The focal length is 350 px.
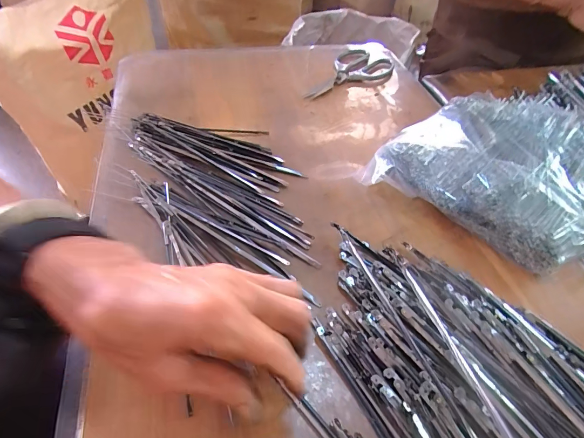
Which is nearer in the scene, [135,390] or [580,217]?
[135,390]

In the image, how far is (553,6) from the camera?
0.617m

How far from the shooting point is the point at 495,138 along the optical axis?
1.303 feet

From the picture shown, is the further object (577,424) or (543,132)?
(543,132)

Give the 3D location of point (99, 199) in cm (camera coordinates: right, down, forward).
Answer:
(-20.3, -2.1, 36.5)

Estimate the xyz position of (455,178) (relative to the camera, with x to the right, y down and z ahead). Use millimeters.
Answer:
(170, -42, 360)

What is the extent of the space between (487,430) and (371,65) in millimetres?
551

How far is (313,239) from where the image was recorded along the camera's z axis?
1.124ft

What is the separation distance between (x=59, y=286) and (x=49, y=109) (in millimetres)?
679

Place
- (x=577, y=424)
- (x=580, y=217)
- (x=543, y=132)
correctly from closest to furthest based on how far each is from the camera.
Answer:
(x=577, y=424) < (x=580, y=217) < (x=543, y=132)

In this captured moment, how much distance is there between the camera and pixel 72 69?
2.308ft

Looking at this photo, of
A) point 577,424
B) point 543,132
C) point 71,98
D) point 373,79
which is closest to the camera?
point 577,424

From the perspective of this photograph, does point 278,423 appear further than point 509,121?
No

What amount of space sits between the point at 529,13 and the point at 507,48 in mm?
68

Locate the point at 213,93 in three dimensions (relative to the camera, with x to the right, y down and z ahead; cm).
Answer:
(-10.9, -17.5, 48.1)

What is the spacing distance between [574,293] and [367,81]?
419 mm

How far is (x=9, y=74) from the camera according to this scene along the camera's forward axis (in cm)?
63.7

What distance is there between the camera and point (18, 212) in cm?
21.0

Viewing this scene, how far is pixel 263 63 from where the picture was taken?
0.572m

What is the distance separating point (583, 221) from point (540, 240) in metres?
0.055

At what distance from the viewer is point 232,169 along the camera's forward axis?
0.401 metres

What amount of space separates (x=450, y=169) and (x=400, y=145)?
0.059 metres

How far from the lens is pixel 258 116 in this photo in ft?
1.567
